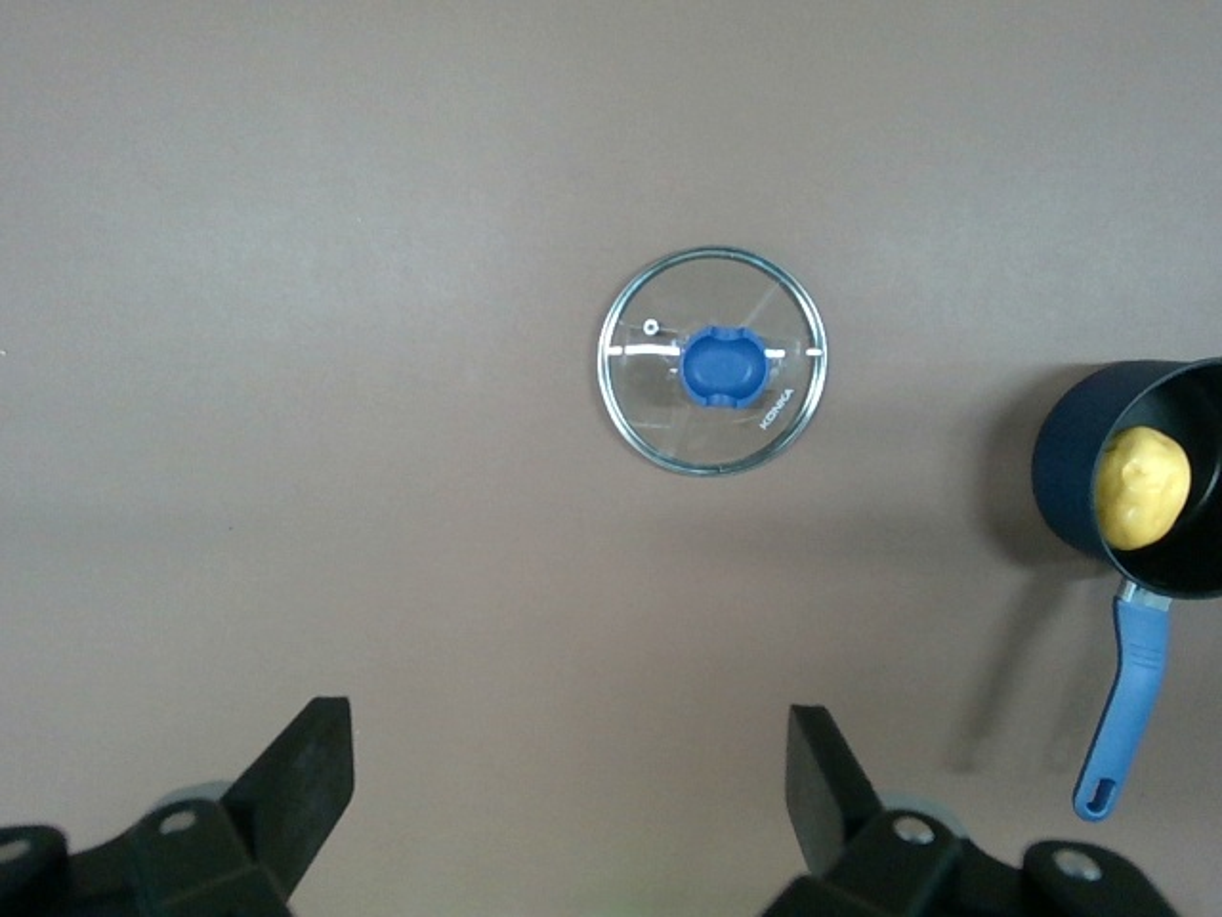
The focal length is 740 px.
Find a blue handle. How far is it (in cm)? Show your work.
Location: (1138, 610)
Edge pixels: (1100, 820), (1148, 590)
Size in pixels = √((1148 − 1100)² + (820 − 590)²) = 235 px
Actual size ≈ 17.4 cm
Depth = focal length × actual size / size in pixels = 740 × 17.4 / 235 = 54.8 cm
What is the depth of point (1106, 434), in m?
0.494
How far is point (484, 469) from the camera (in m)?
0.570
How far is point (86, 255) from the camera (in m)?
0.534
